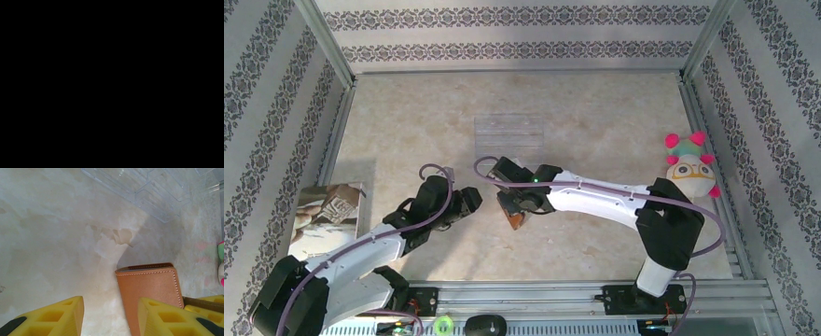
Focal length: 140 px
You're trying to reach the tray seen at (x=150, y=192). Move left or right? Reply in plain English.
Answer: Confirmed: right.
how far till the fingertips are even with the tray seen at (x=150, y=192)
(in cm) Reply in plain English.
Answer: 21.8 centimetres along the approach axis.
